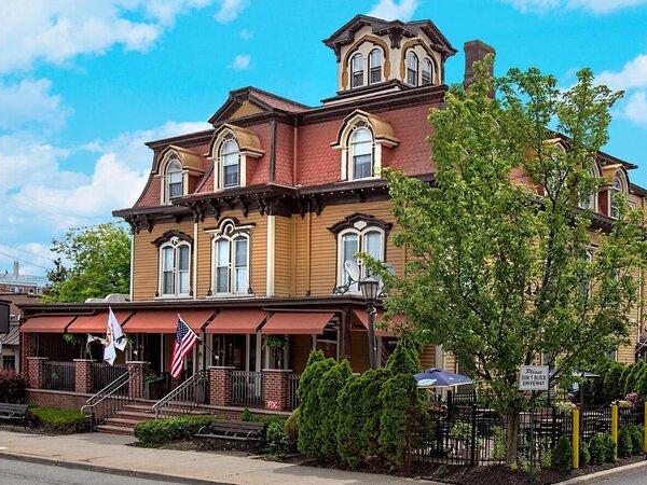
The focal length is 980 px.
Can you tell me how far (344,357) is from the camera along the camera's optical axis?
2620 centimetres

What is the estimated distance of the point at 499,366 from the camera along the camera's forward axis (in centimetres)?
1927

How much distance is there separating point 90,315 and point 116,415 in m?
5.26

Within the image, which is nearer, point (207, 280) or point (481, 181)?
point (481, 181)

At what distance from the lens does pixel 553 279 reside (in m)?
19.8

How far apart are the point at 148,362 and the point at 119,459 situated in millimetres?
8824

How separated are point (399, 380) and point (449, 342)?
5.09 ft

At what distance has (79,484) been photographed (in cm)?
1950

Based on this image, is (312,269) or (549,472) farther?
(312,269)

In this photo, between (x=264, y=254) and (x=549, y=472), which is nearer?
(x=549, y=472)

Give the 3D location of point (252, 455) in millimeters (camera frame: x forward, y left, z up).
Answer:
(23647, 1696, -5114)

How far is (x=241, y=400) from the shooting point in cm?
2919

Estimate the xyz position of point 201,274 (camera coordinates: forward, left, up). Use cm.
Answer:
(3455, 429, -112)

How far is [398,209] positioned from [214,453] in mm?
8147

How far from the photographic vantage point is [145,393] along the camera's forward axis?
31603mm

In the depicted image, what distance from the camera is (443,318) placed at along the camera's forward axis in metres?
19.3

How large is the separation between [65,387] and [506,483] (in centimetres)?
1969

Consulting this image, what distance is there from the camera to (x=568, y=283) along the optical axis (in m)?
19.5

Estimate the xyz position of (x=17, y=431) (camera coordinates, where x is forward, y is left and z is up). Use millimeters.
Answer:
(29879, 9248, -5725)

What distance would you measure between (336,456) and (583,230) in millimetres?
7302

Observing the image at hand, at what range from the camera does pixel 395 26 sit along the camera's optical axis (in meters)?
34.7
